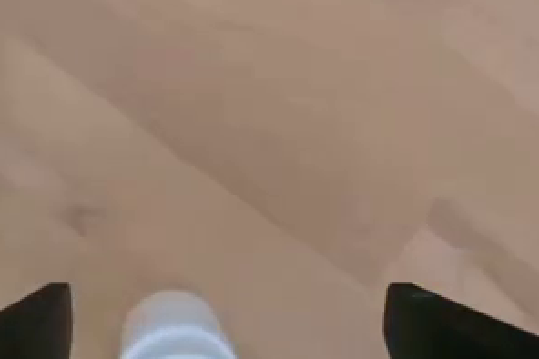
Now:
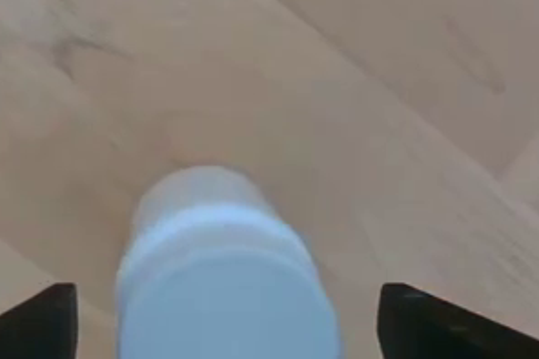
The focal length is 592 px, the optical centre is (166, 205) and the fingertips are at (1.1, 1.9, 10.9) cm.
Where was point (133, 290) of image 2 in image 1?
out of view
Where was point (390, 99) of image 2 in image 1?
[293, 238]
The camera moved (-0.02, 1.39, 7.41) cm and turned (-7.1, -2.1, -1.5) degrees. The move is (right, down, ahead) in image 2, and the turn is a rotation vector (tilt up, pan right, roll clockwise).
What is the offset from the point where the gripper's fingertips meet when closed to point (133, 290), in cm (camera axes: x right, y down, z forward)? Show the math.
In image 1: out of view, so can't triangulate
Depth ≈ 9.1 cm
Right of the camera = (x - centre x) × depth / focal length = (133 - 166) × 9.1 / 592 = -0.5 cm
Down from the camera = (y - centre y) × depth / focal length = (290 - 205) × 9.1 / 592 = 1.3 cm
From the fingertips = (right, down, depth) - fingertips = (-0.5, 1.3, 9.1) - (1.1, 1.9, 10.9) = (-1.6, -0.6, -1.8) cm
Would the fingertips close on that exact spot? maybe
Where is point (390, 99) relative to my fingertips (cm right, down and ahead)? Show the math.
In image 1: (293, 238)
Lens distortion: small
Without the rotation = (293, 238) rotated by (7.1, 2.1, 1.5) degrees = (316, 168)
Disparity in x = 316 - 390 = -74 px
Pixels from centre = 316 - 166 = 150 px
Depth = (focal length × move right - pixels from centre × move ahead) / disparity = (592 × (-0.02) - 150 × 7.41) / (-74) = (-11.84 - 1111.5) / (-74) = -1123.34 / (-74) = 15.2 cm
Right of the camera = (x - centre x) × depth / focal length = (390 - 166) × 15.2 / 592 = 5.8 cm
Down from the camera = (y - centre y) × depth / focal length = (99 - 205) × 15.2 / 592 = -2.7 cm
From the fingertips = (right, down, depth) - fingertips = (5.8, -2.7, 15.2) - (1.1, 1.9, 10.9) = (4.7, -4.6, 4.3) cm
Would the fingertips close on that exact spot? no
